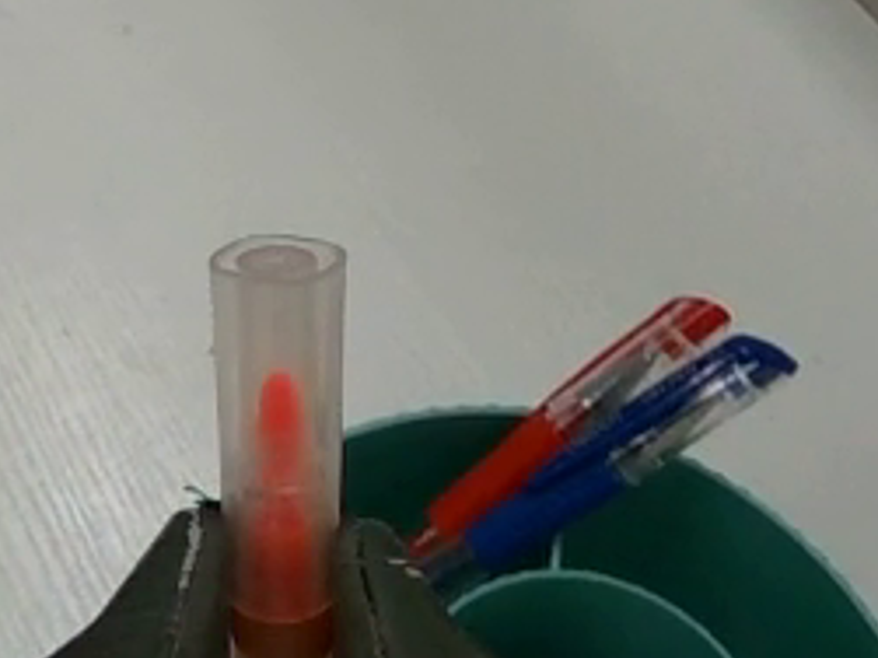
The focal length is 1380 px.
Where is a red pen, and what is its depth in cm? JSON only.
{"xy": [676, 334], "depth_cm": 24.9}
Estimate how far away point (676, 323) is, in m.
0.250
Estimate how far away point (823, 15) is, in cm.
47.1
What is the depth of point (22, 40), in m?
0.421
